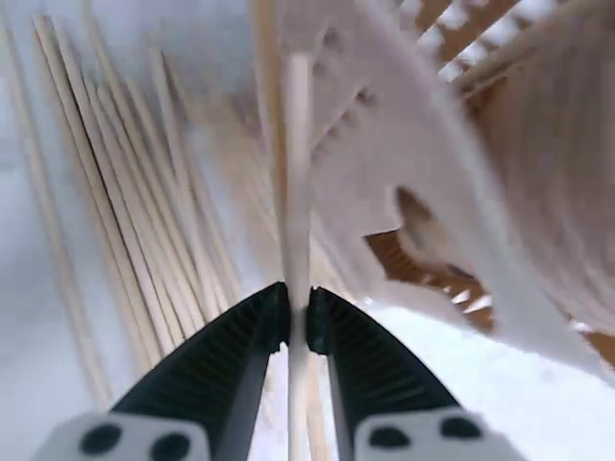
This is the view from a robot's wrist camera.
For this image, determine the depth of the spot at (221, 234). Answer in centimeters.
roughly 22.4 cm

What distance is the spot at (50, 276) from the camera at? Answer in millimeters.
roughly 209 mm

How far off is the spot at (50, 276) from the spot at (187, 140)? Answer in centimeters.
roughly 9.3 cm

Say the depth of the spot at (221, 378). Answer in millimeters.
roughly 91 mm

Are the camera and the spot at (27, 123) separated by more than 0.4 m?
no

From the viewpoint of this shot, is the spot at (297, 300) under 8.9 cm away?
no

